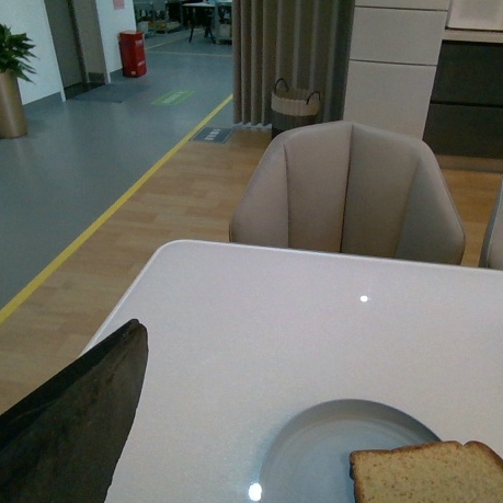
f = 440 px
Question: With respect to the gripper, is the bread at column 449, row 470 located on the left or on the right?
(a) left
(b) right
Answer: (b)

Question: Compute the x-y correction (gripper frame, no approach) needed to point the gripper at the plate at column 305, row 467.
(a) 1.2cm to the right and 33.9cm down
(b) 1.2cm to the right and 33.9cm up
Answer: (a)

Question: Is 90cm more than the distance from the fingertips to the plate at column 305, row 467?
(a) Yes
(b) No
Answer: (a)

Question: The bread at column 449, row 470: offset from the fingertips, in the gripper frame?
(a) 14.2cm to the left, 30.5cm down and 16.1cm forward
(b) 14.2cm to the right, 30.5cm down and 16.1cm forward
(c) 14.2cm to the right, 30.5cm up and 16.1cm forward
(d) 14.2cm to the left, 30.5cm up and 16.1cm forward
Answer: (b)

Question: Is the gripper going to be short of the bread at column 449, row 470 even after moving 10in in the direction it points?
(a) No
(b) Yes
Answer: (a)

